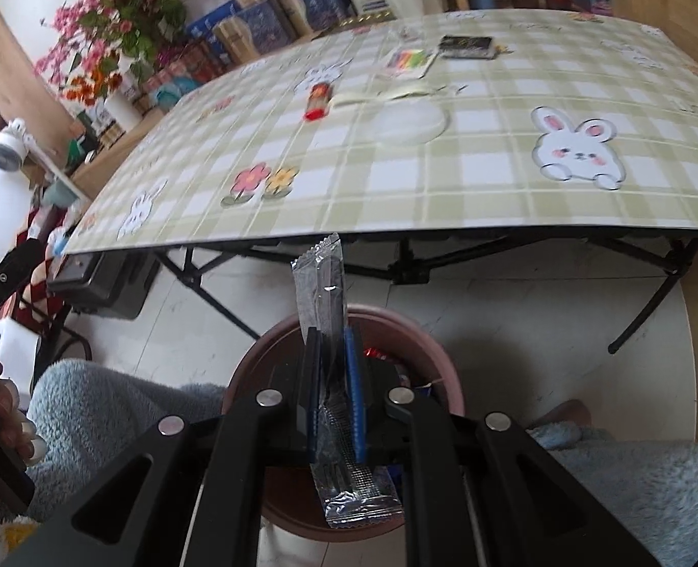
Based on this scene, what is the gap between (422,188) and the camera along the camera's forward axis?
19.4cm

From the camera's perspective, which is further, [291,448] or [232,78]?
[232,78]

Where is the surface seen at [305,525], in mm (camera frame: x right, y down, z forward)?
(-38, 239, 237)

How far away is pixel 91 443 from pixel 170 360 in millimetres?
716

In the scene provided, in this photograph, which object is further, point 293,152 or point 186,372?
point 186,372

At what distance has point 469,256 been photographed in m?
0.342

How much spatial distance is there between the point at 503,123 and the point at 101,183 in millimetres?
1708

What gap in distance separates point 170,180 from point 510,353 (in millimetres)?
667

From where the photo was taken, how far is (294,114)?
1.044 ft

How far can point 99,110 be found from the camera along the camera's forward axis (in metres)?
1.068

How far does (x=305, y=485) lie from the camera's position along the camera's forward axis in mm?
330

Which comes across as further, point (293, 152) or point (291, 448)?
point (293, 152)

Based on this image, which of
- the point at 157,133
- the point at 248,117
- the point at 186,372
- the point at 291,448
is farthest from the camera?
the point at 186,372

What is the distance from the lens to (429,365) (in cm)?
32.8

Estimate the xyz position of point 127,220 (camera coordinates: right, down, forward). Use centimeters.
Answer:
(-30.4, -8.2, 34.7)

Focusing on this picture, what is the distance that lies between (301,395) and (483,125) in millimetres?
232

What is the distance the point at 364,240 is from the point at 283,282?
0.693 meters

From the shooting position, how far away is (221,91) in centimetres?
52.9

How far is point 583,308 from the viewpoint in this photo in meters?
0.543

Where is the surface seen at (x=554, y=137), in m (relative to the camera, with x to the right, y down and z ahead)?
(0.156, -0.104, 0.178)

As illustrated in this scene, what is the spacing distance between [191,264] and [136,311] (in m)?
0.731

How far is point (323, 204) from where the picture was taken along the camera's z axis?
0.218 meters

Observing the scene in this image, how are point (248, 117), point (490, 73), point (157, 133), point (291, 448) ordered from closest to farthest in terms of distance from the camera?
point (291, 448) < point (490, 73) < point (248, 117) < point (157, 133)
